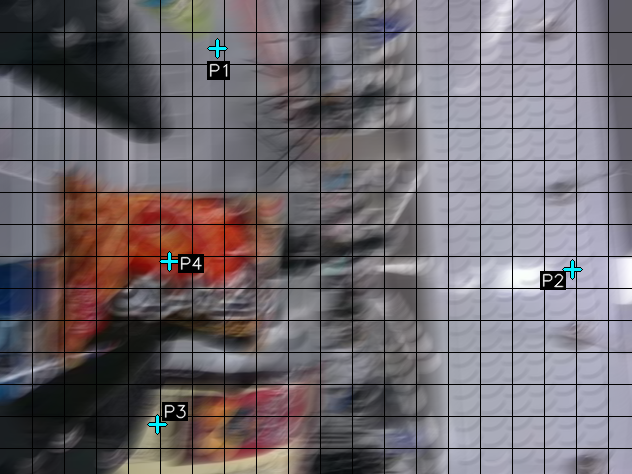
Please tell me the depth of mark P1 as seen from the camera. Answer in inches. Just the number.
130.9
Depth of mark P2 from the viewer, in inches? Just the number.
15.5
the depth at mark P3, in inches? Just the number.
13.4
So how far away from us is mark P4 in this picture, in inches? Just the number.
14.1
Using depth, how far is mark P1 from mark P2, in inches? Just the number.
139.5
